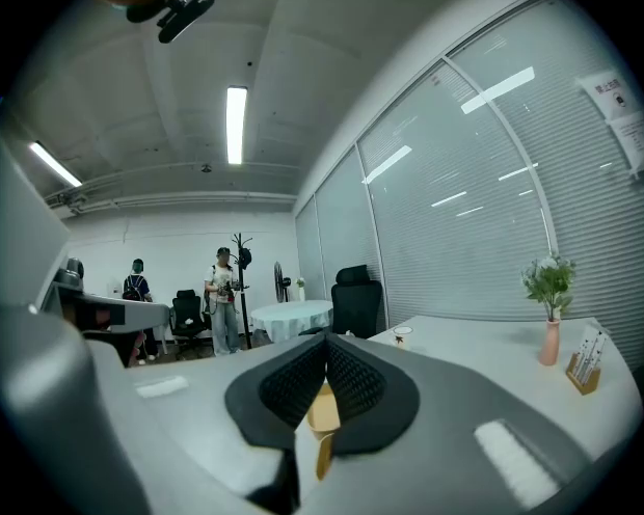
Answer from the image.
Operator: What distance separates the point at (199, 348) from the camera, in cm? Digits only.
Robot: 211
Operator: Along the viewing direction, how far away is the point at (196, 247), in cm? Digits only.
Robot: 267
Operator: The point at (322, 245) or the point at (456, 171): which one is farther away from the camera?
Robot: point at (322, 245)
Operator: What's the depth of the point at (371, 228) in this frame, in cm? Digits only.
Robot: 135
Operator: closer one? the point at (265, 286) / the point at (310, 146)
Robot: point at (310, 146)
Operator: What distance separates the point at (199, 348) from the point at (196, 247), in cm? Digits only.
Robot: 190
